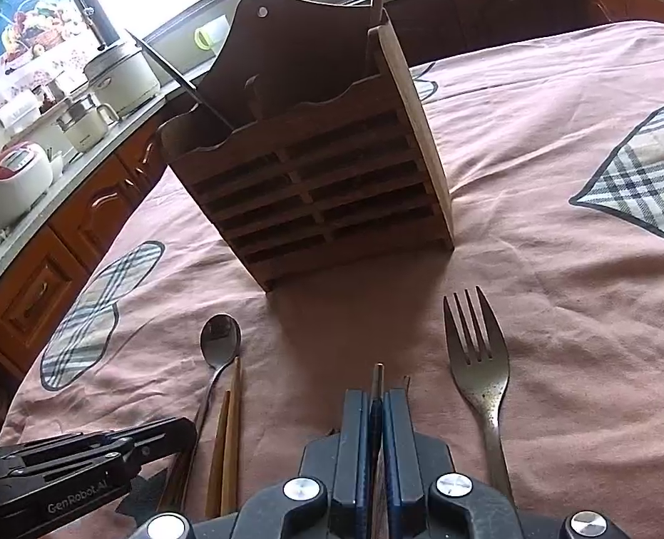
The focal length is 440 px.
Euclidean distance the steel spoon at pixel (220, 341) to the slatted wooden utensil holder at pixel (318, 185) (m) = 0.12
pixel (644, 25) ↔ pixel (565, 427) distance (m) = 0.54
depth reading for the steel spoon at pixel (220, 341) (m) = 0.28
pixel (147, 122) z-depth (m) = 1.42
farther from camera (pixel (39, 65) vs the slatted wooden utensil holder at pixel (318, 185)) = pixel (39, 65)
pixel (41, 76)–pixel (321, 431) distance (m) = 2.28
pixel (644, 25)/pixel (41, 76) farther from lens = pixel (41, 76)
